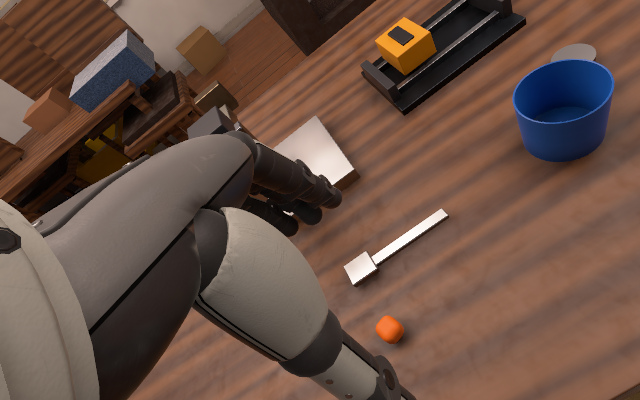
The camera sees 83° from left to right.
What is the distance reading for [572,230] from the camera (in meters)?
0.440

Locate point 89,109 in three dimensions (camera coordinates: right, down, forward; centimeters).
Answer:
(-124.0, -48.7, 196.1)

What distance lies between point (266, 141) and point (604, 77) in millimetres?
634

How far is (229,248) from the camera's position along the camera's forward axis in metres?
0.075

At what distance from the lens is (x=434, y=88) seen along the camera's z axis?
25.99 inches

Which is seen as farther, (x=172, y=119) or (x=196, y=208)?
(x=172, y=119)

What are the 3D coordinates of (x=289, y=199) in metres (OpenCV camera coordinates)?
(-0.013, 0.000, 0.154)

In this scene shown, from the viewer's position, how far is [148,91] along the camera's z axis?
87.90 inches

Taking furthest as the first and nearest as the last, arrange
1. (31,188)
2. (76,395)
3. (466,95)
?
(31,188), (466,95), (76,395)

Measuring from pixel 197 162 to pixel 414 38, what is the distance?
2.145 ft

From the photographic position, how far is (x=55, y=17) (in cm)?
187.9

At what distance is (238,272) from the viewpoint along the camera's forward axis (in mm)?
75

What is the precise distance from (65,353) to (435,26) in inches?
32.19

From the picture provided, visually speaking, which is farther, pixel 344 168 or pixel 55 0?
pixel 55 0

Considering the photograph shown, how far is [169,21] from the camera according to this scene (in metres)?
3.297

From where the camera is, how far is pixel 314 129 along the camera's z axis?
2.456 ft

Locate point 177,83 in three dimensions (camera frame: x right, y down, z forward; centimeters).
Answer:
(-84.6, -69.2, 216.4)

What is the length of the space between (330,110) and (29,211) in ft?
7.567

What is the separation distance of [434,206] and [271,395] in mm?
368

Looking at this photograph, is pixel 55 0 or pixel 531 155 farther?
pixel 55 0

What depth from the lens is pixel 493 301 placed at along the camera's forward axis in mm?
444

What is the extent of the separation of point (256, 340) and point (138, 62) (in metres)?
2.173

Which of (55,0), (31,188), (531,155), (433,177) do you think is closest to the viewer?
(531,155)
